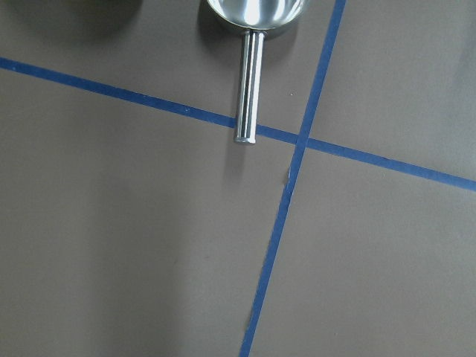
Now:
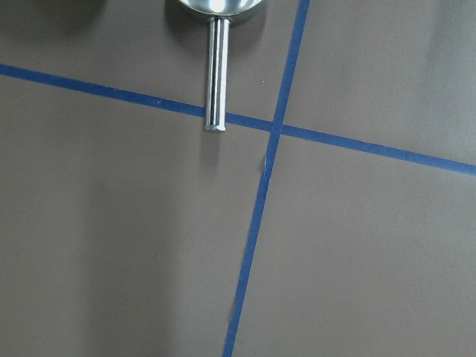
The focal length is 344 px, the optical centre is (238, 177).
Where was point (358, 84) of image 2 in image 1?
[385, 101]
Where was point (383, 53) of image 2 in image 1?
[411, 71]
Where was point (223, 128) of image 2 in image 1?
[253, 140]
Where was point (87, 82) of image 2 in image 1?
[117, 88]
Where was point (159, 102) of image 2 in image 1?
[187, 110]
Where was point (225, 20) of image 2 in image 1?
[260, 34]
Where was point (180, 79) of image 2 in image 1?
[209, 88]
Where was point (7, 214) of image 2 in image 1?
[31, 214]
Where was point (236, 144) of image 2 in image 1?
[262, 155]
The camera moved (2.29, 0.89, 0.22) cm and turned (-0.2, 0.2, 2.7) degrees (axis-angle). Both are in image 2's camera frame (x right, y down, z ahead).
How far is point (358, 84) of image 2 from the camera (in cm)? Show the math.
Same point in image 1: (385, 101)
Lens distortion: small
With the camera's turn undone = (385, 101) rotated by (0.2, -0.2, -2.7) degrees = (380, 93)
Shift in x = 380 - 358 = 22 px
Pixels from centre = 380 - 238 = 142 px
Depth = (focal length × move right - pixels from centre × move ahead) / shift = (344 × 2.29 - 142 × 0.22) / 22 = (787.76 - 31.24) / 22 = 756.52 / 22 = 34.4 cm
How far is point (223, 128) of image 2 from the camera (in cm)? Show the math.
Same point in image 1: (253, 140)
Lens distortion: small
With the camera's turn undone = (253, 140) rotated by (0.2, -0.2, -2.7) degrees = (250, 138)
Shift in x = 250 - 223 = 27 px
Pixels from centre = 250 - 238 = 12 px
Depth = (focal length × move right - pixels from centre × move ahead) / shift = (344 × 2.29 - 12 × 0.22) / 27 = (787.76 - 2.64) / 27 = 785.12 / 27 = 29.1 cm
